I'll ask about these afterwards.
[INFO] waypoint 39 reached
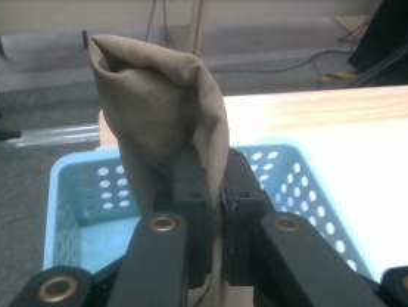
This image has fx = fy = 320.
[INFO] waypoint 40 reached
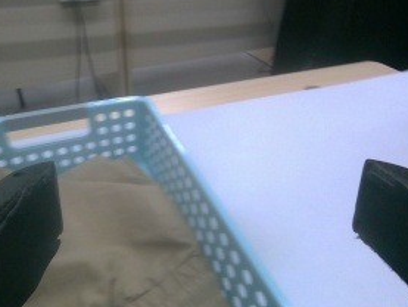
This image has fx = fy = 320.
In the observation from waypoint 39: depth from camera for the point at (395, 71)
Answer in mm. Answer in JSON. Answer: {"answer_mm": 1537}
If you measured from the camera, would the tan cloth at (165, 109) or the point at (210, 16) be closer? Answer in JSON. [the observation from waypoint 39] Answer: {"answer": "tan cloth at (165, 109)"}
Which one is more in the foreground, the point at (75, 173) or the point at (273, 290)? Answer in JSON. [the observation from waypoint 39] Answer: {"answer": "point at (273, 290)"}
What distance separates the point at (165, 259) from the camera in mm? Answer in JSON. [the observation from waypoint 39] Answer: {"answer_mm": 61}
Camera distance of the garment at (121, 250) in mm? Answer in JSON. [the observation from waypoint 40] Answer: {"answer_mm": 252}
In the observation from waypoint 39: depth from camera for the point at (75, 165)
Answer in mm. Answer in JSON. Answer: {"answer_mm": 246}
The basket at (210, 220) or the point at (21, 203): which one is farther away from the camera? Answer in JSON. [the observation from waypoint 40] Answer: {"answer": "basket at (210, 220)"}
